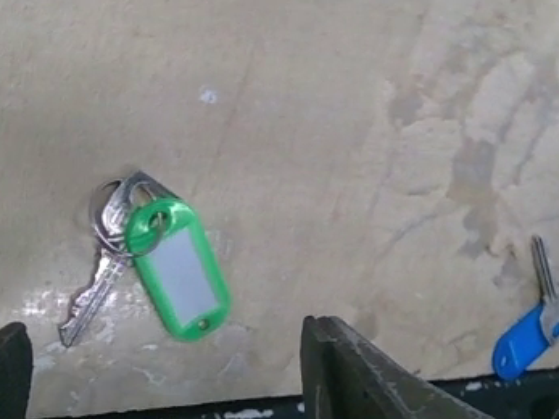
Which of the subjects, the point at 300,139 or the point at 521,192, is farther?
the point at 521,192

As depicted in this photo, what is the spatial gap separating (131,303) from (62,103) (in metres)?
0.06

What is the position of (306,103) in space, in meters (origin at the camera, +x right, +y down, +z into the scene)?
(0.008, -0.034, 0.223)

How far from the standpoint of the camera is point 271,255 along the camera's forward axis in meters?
0.23

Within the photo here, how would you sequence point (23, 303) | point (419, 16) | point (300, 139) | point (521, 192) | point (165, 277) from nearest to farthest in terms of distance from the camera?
1. point (23, 303)
2. point (165, 277)
3. point (300, 139)
4. point (419, 16)
5. point (521, 192)

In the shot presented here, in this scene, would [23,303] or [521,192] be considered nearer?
[23,303]

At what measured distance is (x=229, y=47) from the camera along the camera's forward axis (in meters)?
0.20

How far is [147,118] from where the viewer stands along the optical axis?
192 millimetres

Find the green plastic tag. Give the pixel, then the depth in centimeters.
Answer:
(155, 265), 19.7 centimeters

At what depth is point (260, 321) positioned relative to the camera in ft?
0.75

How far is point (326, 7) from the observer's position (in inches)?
8.70

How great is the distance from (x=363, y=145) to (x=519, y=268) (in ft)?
0.35

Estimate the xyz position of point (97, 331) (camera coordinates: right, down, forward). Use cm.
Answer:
(-5.2, 3.5, 19.4)

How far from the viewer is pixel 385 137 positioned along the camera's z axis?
0.807 feet

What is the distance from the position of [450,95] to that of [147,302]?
136 millimetres

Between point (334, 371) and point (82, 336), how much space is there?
8.7 centimetres

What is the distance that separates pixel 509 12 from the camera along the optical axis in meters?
0.27

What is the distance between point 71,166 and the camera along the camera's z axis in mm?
181
